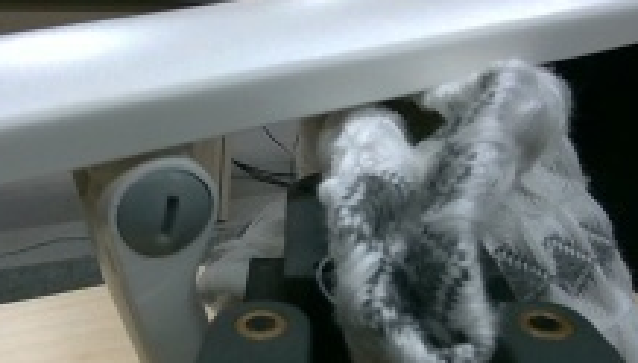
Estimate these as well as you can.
Q1. So is the spot at pixel (65, 262) further from the camera than 2000 millimetres, would you say? Answer yes or no.
A1. no

Q2. So is the spot at pixel (241, 305) further from the camera than 200 millimetres, would you say? Answer yes or no.
A2. no

Q3. So is the sleeve at (425, 223) further from the camera than 62 millimetres, would you say? Answer yes or no.
A3. yes

